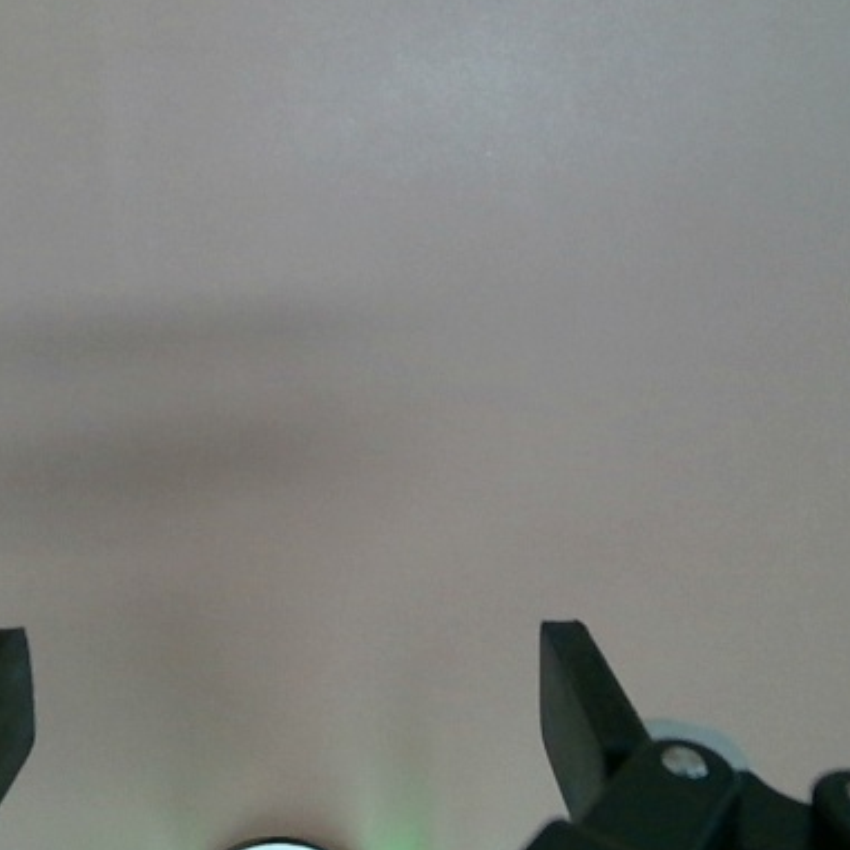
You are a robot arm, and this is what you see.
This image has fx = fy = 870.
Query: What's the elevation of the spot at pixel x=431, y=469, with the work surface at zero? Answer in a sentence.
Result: It's 0.0 in up.
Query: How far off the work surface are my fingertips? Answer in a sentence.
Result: I'd estimate 18.4 in.
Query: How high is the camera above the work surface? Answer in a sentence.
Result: It's 24.4 in up.
